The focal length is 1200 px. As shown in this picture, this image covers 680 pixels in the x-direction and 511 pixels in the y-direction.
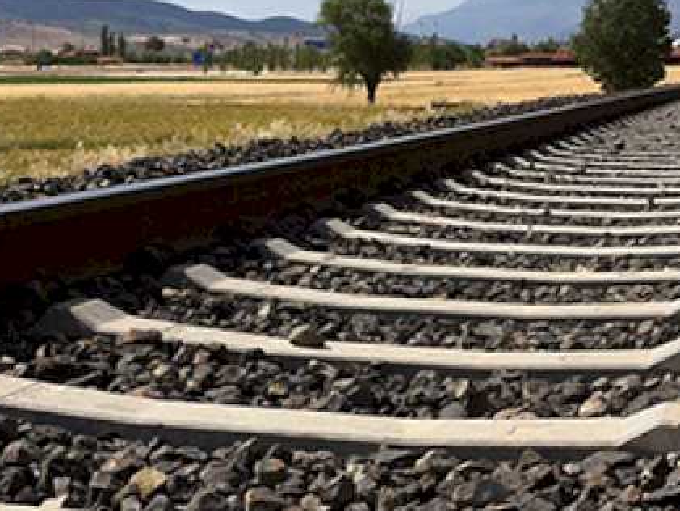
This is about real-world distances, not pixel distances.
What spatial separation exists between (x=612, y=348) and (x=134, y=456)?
1450mm

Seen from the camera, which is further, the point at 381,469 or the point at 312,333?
the point at 312,333

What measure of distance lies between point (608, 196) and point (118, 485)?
5.39 metres

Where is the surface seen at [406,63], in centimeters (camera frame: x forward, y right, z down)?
(6451, 357, -1035)

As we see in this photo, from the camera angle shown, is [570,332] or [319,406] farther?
[570,332]

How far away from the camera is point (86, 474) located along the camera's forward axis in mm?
2370

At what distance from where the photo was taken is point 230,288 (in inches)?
163

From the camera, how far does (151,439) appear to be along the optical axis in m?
2.57

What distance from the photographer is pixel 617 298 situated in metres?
4.03

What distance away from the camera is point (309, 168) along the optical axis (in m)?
6.26

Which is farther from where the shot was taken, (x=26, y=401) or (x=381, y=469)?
(x=26, y=401)

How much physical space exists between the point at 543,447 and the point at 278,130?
14.0 meters

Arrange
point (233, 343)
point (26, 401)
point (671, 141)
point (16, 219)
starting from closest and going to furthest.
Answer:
point (26, 401) < point (233, 343) < point (16, 219) < point (671, 141)

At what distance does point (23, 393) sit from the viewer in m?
2.85

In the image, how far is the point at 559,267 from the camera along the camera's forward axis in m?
4.67

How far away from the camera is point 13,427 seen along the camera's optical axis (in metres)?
2.64

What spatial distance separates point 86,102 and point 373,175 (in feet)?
168

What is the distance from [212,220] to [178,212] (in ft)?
0.78

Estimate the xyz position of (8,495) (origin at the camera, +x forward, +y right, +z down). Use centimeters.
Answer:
(229, -61, 44)

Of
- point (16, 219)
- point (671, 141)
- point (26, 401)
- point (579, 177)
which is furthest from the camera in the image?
point (671, 141)

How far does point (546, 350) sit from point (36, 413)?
4.55 ft

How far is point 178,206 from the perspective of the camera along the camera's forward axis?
499cm

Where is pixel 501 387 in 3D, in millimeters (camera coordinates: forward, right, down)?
(2859, 384, 313)
